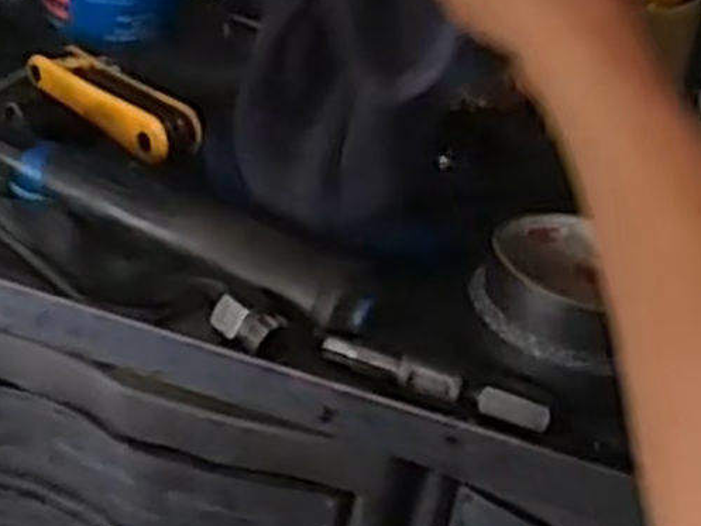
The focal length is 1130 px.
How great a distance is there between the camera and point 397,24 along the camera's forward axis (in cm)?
46.3

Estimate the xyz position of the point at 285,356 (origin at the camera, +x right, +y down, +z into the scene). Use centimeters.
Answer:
(-2.9, 3.9, 49.6)

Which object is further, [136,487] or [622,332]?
[136,487]

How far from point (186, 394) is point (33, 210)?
13.1 cm

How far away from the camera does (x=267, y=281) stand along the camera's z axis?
513 mm

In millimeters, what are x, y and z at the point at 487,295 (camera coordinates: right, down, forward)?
(59, 13, 518)

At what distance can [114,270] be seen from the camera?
53.6 cm

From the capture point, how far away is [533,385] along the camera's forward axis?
0.49 meters

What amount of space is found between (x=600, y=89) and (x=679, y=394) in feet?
0.33

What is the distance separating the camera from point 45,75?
662 mm

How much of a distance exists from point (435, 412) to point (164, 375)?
0.12m

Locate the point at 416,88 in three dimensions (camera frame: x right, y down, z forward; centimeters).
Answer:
(2.7, -7.3, 47.4)

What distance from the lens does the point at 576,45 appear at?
396mm

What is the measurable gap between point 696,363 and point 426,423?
4.98 inches

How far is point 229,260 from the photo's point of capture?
518 mm

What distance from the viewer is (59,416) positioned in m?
0.54

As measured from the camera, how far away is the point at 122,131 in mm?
629

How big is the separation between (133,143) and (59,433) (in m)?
0.17

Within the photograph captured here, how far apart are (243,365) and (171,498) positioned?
0.325 feet
